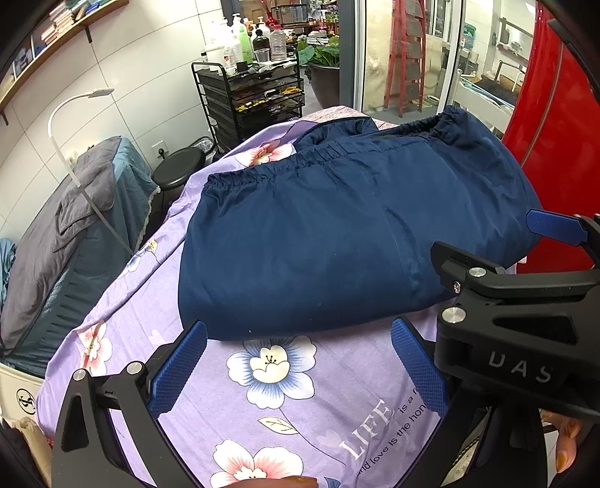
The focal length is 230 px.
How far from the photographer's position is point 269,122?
0.927m

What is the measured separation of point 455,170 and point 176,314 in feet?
1.815

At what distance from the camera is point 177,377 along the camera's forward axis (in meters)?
0.075

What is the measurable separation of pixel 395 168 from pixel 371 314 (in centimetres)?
20.0

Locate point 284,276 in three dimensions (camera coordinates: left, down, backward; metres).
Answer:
(0.017, 0.025, -0.250)

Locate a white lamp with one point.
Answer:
(51, 130)

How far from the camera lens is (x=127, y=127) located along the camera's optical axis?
3.145 ft

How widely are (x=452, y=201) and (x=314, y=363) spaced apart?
31.0cm

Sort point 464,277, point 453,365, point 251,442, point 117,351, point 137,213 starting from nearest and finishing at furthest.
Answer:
point 453,365 < point 464,277 < point 251,442 < point 117,351 < point 137,213

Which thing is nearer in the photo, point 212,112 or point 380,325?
point 380,325

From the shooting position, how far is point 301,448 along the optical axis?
25.8cm

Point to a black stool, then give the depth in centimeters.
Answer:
(179, 172), 100.8 centimeters

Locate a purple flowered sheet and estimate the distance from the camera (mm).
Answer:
[269,405], 303 mm

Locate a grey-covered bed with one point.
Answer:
[56, 244]

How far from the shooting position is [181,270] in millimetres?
305

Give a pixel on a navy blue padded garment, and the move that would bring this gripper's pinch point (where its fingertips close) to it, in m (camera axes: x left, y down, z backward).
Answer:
[348,225], offset (-0.054, -0.065, -0.122)

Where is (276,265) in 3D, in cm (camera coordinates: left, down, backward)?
(2.7, 1.4, -25.5)

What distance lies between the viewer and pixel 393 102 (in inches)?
75.42

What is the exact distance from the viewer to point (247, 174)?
340 millimetres

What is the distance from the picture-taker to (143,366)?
6.4 cm

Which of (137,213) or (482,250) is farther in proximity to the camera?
(137,213)

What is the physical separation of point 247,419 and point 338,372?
168 mm
